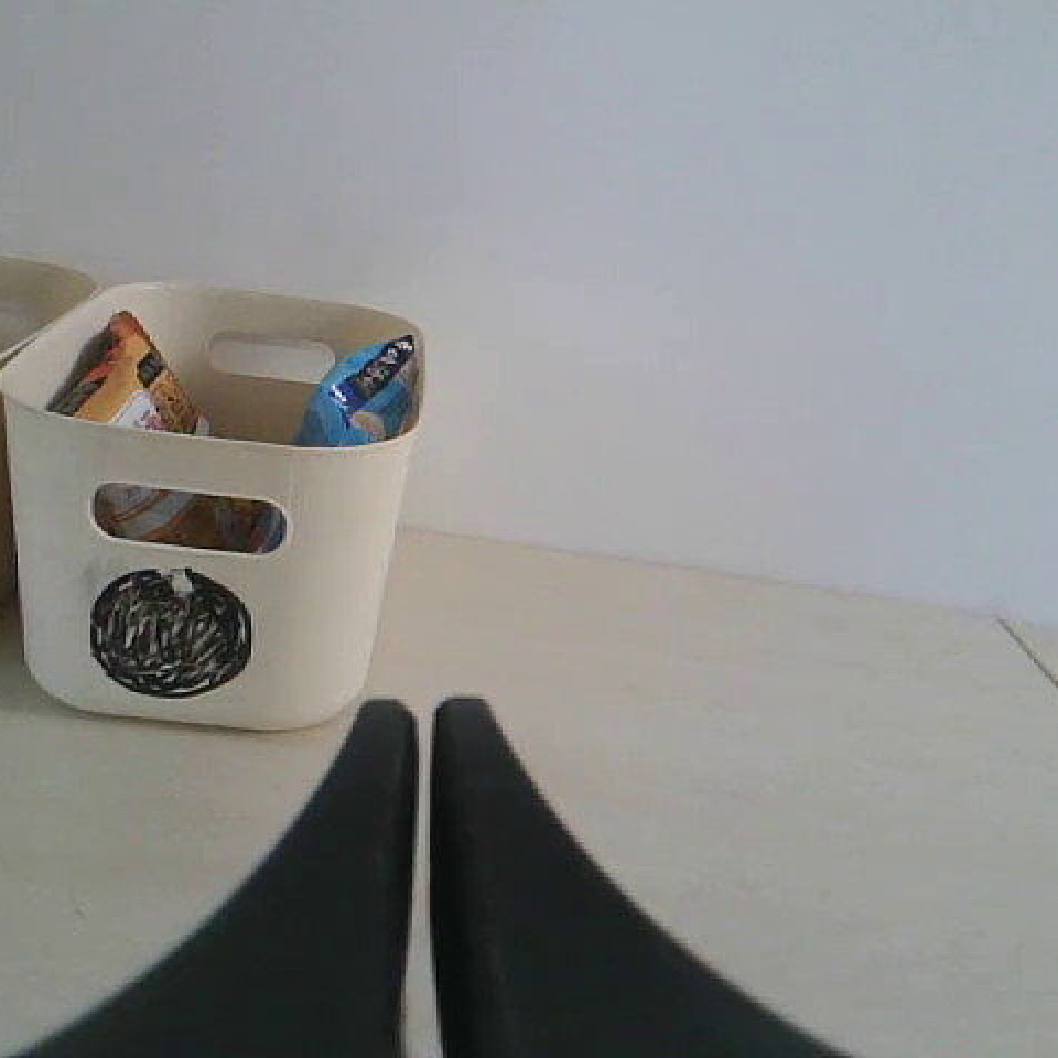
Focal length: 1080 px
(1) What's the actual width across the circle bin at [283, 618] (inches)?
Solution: 6.2
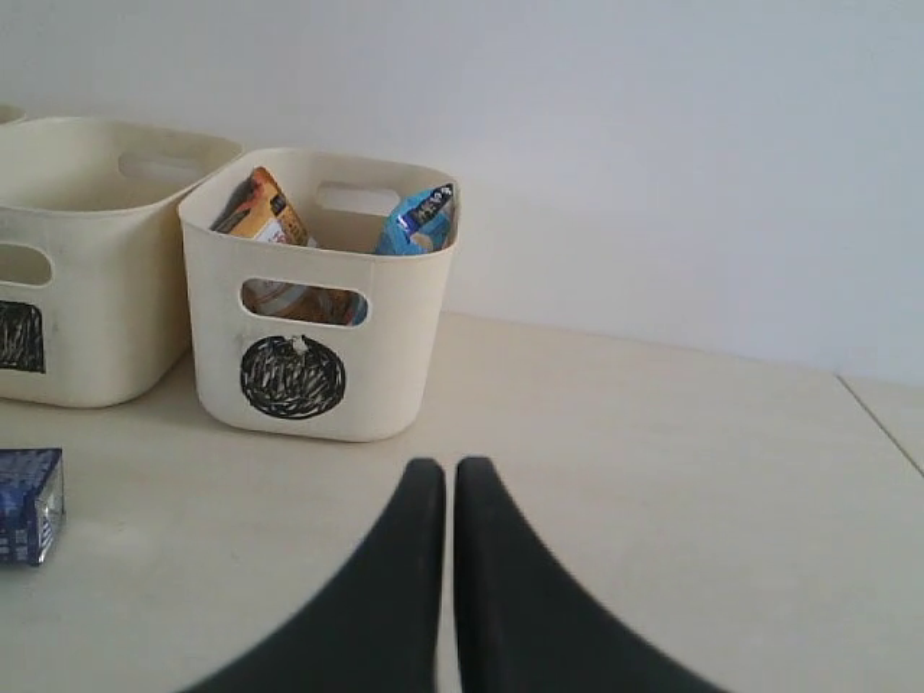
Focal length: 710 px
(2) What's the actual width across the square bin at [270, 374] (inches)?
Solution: 6.2
